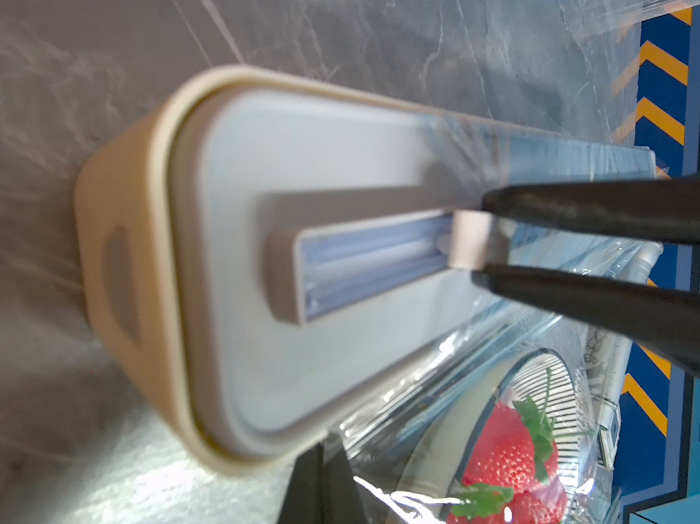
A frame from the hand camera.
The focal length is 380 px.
Input: What move in the plane perpendicular to the gripper's axis makes the tool tip face the cream dispenser box @ <264, 156> head-on?
(A) left: 1 centimeter, down: 7 centimeters (B) left: 1 centimeter, up: 7 centimeters
Output: B
Input: How far is the cream dispenser box @ <264, 156> from where the picture was taken?
(A) 4 centimeters (B) 6 centimeters
Output: B
